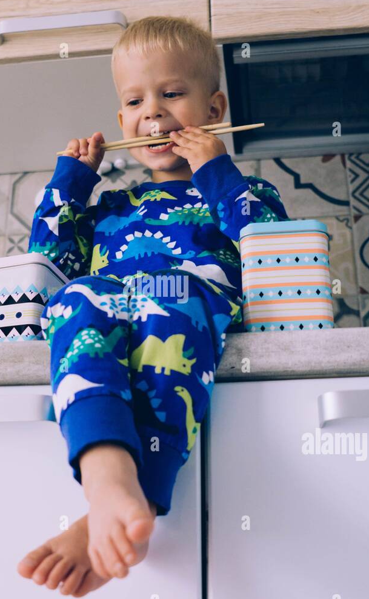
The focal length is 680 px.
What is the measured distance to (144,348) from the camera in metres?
0.72

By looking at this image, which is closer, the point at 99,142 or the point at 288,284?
the point at 288,284

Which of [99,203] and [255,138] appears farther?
[255,138]

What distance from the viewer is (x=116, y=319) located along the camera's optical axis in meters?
0.73

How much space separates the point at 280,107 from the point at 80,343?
0.88 metres

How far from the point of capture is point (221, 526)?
2.30 feet

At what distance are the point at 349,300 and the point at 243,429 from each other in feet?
2.55

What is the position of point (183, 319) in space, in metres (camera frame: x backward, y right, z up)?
(-0.73, 0.00, -0.02)

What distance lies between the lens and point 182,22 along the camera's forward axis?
119 cm

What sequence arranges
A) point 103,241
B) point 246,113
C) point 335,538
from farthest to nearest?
point 246,113, point 103,241, point 335,538

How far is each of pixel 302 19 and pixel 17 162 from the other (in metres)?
0.72

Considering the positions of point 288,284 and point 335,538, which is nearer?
point 335,538

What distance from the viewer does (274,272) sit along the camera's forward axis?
88 cm

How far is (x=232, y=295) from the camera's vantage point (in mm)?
974

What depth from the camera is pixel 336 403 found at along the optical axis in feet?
2.28

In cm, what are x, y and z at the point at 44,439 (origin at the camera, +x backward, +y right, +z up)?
(-73, -15, -15)

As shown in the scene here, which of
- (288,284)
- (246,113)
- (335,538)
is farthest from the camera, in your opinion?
(246,113)

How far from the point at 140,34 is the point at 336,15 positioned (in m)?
0.34

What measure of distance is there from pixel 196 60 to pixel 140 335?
64cm

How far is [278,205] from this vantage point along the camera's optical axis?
112 centimetres

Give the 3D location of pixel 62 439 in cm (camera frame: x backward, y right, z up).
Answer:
(-73, -13, -15)

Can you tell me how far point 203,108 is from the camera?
1.20 m

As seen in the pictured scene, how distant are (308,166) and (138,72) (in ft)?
1.76
